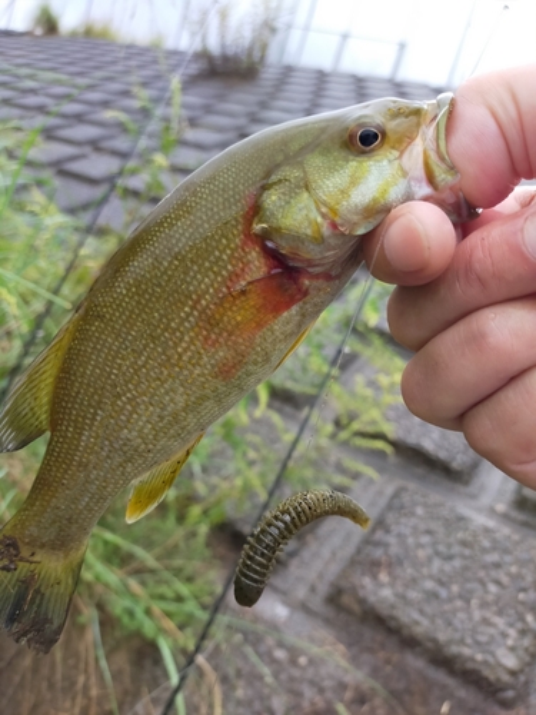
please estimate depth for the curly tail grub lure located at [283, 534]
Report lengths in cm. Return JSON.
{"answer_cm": 34.6}
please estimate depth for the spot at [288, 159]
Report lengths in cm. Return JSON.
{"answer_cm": 34.5}
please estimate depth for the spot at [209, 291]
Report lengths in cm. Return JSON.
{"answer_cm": 34.2}
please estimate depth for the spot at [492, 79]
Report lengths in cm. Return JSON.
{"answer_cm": 35.2}
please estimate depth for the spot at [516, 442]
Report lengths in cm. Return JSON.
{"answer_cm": 38.6}
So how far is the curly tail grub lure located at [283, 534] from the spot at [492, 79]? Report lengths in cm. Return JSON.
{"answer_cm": 17.7}
